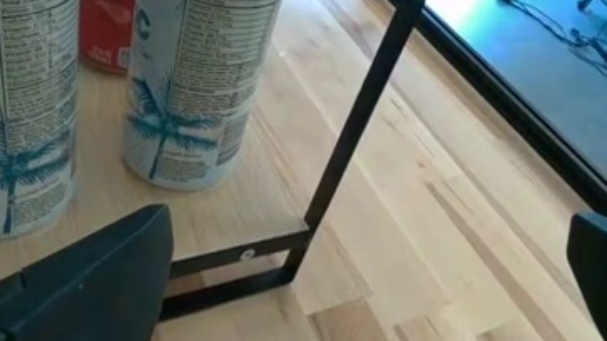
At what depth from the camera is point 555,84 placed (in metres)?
2.57

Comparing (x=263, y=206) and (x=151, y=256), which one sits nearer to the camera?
(x=151, y=256)

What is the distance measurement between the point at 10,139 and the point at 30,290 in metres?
0.15

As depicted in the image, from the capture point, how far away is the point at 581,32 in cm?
311.2

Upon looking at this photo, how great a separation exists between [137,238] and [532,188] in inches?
16.06

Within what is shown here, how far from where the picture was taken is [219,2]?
0.644ft

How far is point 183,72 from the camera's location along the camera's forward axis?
0.710 feet

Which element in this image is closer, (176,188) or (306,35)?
(176,188)

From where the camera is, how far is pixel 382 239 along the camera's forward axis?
35.3 centimetres

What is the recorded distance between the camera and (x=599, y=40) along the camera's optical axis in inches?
123.27

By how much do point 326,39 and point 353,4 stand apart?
9.7 centimetres

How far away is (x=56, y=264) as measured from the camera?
7.9 cm

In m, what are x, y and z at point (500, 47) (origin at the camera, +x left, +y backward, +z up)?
(-1.019, -2.698, 0.634)

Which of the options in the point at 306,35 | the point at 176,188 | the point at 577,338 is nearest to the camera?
the point at 176,188

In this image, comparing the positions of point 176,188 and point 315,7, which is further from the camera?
point 315,7

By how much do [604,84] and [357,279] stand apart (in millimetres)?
2910

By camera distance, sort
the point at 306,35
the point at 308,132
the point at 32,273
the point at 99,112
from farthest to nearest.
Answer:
the point at 306,35 > the point at 308,132 > the point at 99,112 > the point at 32,273

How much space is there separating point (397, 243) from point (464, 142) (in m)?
0.15

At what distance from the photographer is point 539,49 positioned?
281.0 centimetres

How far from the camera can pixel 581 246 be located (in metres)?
0.10

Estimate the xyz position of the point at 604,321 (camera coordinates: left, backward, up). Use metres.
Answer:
(-0.054, -0.096, -0.027)

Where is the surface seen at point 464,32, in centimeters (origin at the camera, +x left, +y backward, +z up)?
(-83.1, -271.1, 71.4)

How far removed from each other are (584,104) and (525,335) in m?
2.53
